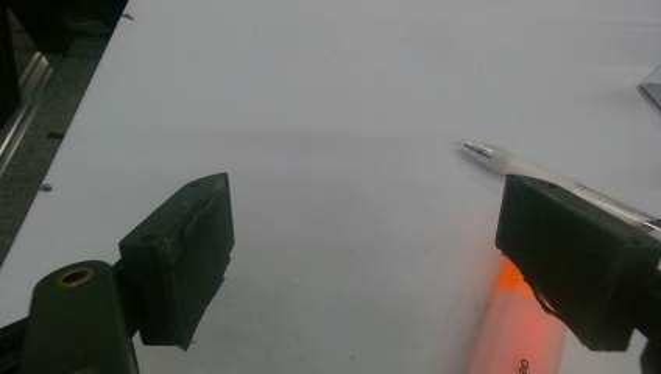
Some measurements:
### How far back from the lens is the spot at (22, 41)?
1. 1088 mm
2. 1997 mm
1.

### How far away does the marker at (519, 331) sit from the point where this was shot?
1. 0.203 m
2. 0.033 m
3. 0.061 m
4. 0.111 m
4.

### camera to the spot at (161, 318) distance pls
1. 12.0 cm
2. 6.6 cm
2.

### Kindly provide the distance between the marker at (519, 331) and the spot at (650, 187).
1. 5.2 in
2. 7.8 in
1.

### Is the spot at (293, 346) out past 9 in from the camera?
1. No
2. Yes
1.

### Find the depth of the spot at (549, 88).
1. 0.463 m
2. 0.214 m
2.

